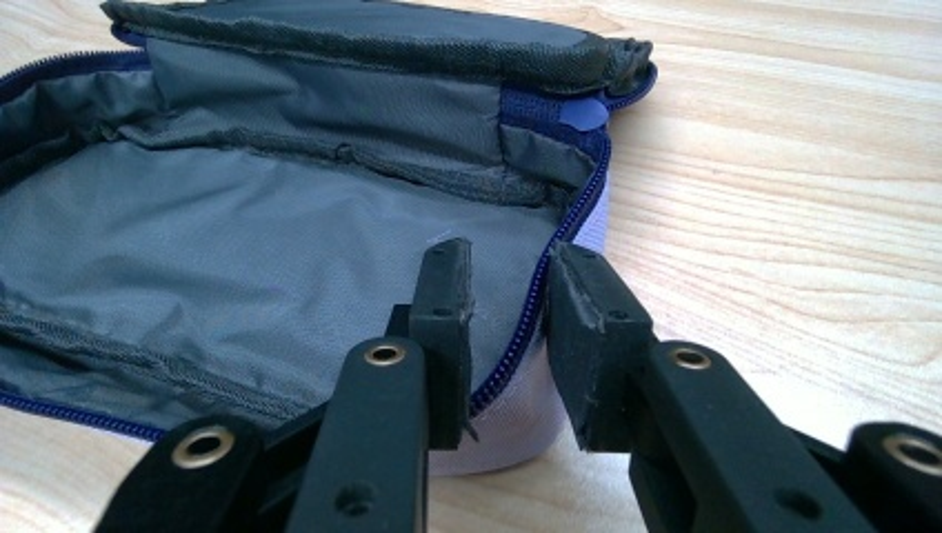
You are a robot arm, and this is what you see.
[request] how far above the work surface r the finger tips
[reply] About 1.1in.
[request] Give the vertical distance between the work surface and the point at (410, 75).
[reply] About 1.2in.
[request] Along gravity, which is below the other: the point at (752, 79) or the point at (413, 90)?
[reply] The point at (752, 79).
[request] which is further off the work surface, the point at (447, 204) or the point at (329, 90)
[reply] The point at (329, 90).
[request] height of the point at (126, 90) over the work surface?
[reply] About 0.6in.
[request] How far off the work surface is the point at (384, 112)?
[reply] About 0.7in.
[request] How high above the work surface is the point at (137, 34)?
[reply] About 1.2in.
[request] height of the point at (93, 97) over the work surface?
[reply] About 0.6in.
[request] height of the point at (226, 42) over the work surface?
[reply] About 1.3in.
